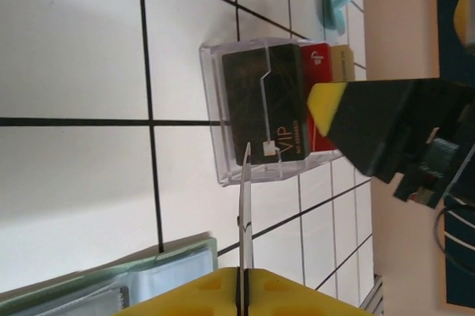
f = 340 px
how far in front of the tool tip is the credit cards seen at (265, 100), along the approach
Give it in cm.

About 17.6 centimeters, forward only.

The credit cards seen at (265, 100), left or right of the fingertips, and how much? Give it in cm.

1.8 centimeters right, approximately.

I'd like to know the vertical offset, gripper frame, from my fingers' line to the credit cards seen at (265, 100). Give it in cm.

Should be 0.2 centimeters up.

